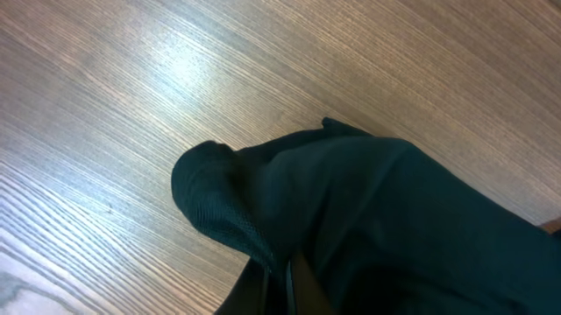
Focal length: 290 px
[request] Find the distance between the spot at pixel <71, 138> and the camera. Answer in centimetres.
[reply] 31.2 cm
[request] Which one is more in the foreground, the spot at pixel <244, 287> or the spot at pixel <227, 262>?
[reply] the spot at pixel <244, 287>
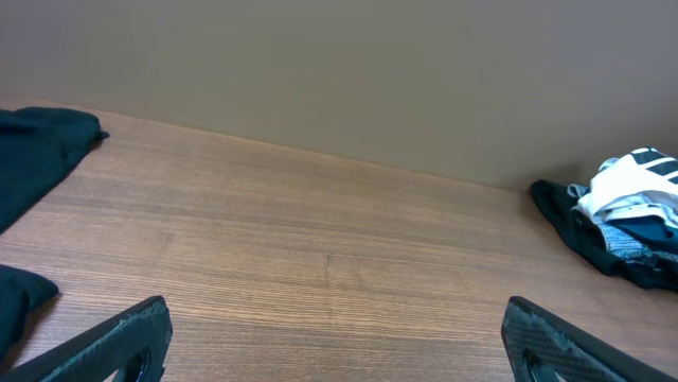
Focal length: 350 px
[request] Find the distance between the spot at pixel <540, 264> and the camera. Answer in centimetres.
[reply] 49.4 cm
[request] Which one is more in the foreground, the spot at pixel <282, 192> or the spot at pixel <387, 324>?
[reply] the spot at pixel <387, 324>
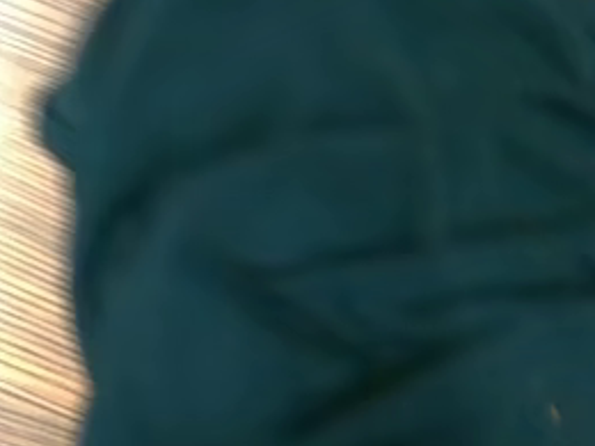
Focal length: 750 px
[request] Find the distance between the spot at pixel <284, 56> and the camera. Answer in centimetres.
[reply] 25.9 cm
